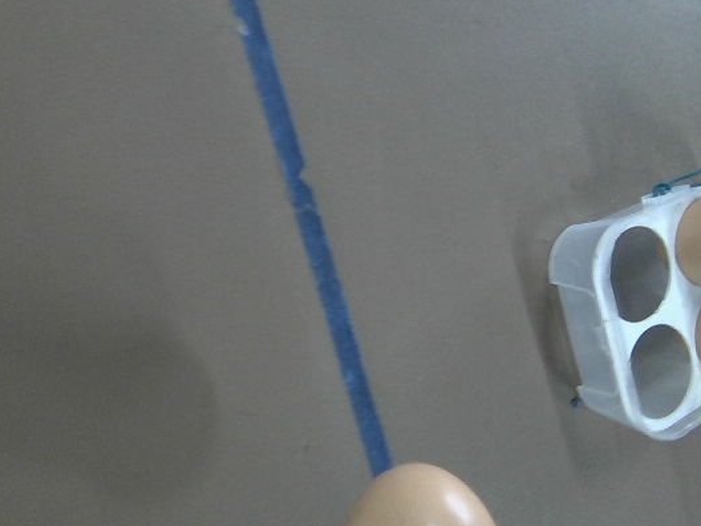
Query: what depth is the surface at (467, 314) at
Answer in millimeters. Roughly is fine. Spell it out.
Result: Two hundred seventy-three millimetres.
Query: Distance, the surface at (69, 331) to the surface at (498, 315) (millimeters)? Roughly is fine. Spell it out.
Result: One hundred seventy-five millimetres.
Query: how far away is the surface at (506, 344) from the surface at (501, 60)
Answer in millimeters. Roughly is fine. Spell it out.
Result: One hundred twenty-nine millimetres.
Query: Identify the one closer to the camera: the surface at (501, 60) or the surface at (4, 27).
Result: The surface at (4, 27).
